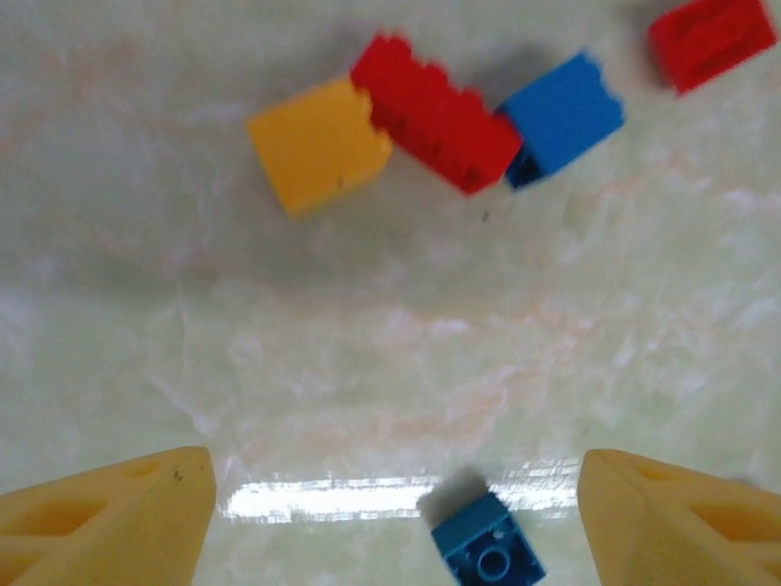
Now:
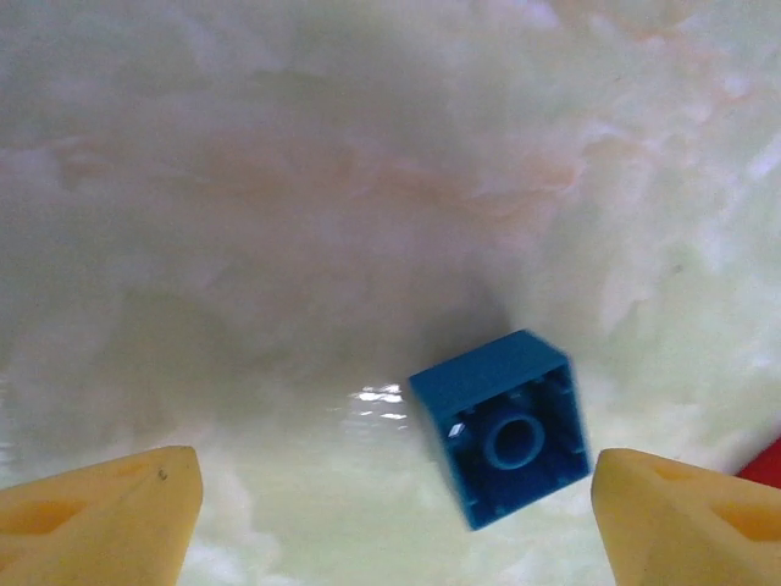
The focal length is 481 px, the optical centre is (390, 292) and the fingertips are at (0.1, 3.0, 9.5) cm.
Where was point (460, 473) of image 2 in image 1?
[461, 584]
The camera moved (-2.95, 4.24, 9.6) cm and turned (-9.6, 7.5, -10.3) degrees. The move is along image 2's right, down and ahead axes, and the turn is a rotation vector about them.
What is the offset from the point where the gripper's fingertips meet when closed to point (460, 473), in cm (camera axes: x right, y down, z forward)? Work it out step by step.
In image 1: (461, 584)
Lens distortion: small
With the camera's turn undone = (461, 584) rotated by (9.6, -7.5, 10.3) degrees = (353, 484)
Shift in x = 353 − 460 = -107 px
Pixels from centre = 353 − 390 = -37 px
Depth = (focal length × move right − pixels from centre × move ahead) ÷ shift = (481 × (-2.95) − (-37) × 9.6) ÷ (-107) = (-1418.95 − (-355.2)) ÷ (-107) = -1063.75 ÷ (-107) = 9.9 cm
Right of the camera = (x − centre x) × depth ÷ focal length = (460 − 390) × 9.9 ÷ 481 = 1.4 cm
Down from the camera = (y − centre y) × depth ÷ focal length = (473 − 292) × 9.9 ÷ 481 = 3.7 cm
From the fingertips = (right, down, depth) − fingertips = (1.4, 3.7, 9.9) − (0.1, 3.0, 9.5) = (1.3, 0.7, 0.4) cm
Between the fingers? yes
